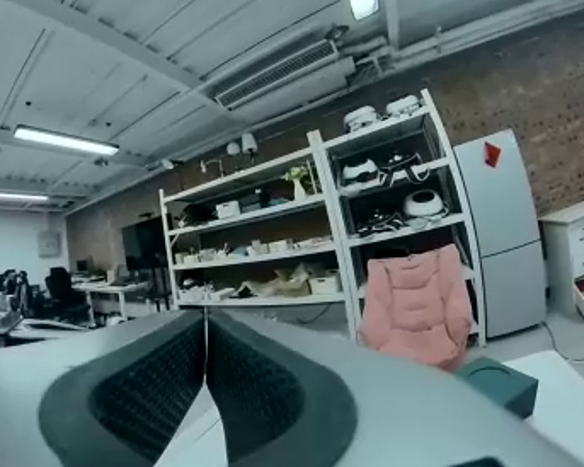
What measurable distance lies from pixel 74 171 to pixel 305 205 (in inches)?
157.87

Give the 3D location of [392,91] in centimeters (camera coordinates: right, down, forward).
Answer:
(114.9, -144.0, 255.7)

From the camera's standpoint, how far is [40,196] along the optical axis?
126.92 inches

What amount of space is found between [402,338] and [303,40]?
2.477 meters

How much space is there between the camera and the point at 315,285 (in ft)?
7.700

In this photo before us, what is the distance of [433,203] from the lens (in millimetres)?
2041

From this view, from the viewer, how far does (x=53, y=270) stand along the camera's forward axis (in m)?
3.129

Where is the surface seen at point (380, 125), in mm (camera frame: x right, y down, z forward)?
(758, -845, 2047)

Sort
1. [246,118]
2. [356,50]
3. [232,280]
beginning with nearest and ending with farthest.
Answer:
[356,50], [246,118], [232,280]

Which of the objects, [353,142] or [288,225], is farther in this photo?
[288,225]

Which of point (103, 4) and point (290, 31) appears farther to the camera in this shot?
point (290, 31)

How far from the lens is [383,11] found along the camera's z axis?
1.897 m

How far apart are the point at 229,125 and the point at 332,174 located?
5.913ft

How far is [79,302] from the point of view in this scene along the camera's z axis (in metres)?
3.471

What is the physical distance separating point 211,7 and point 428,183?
245.0cm

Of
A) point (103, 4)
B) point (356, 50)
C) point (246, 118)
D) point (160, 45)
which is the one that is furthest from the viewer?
point (246, 118)

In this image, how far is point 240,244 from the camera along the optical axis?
126.29 inches

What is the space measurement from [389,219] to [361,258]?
2.140ft

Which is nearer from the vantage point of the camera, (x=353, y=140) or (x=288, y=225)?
(x=353, y=140)

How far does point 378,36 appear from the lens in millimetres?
2156

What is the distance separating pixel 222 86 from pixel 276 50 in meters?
0.689

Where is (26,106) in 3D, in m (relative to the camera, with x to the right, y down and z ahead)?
(-2.634, -1.234, 1.479)

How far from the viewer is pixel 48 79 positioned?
52.54 inches
